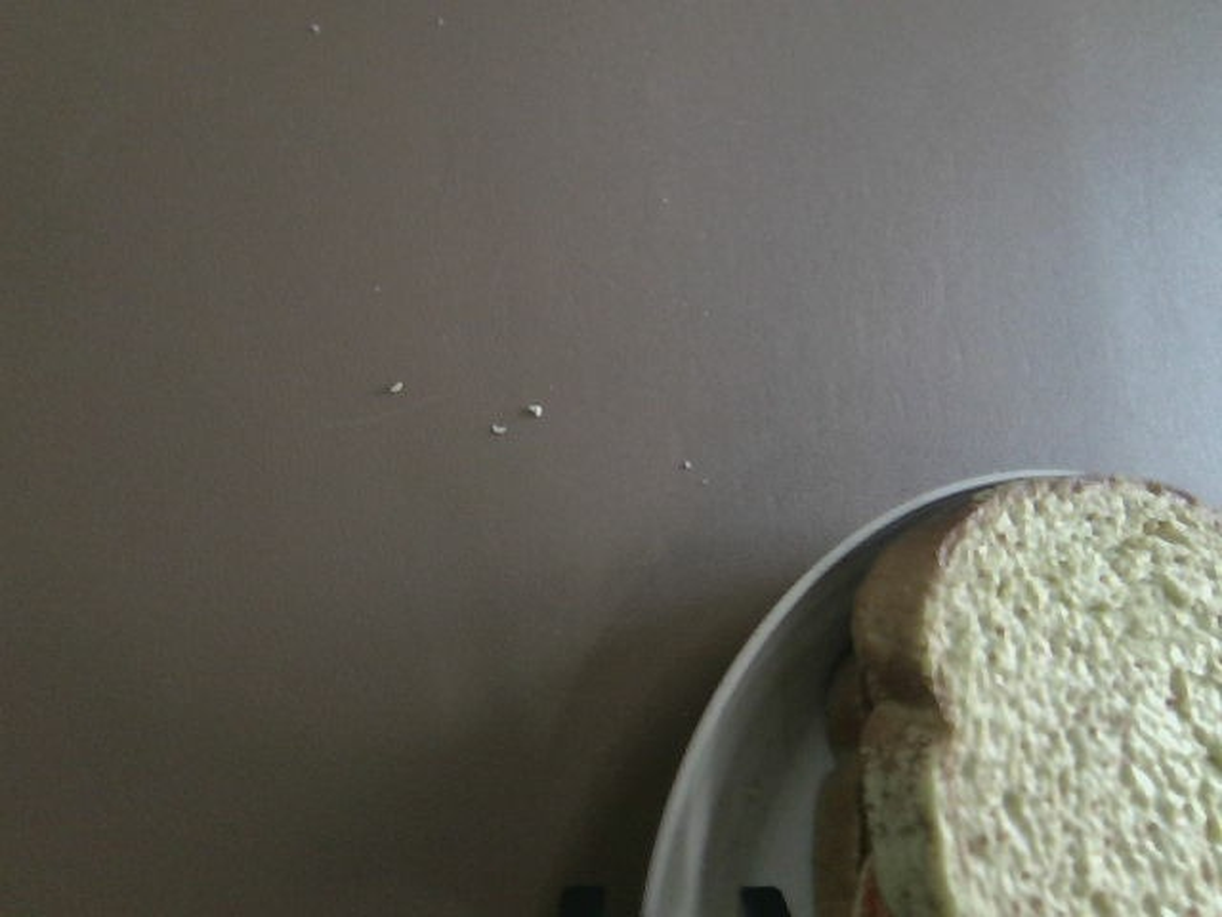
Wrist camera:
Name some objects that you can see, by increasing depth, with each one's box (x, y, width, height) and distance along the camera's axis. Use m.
bread sandwich: [815, 478, 407, 439], 0.135 m
white plate: [643, 470, 426, 447], 0.167 m

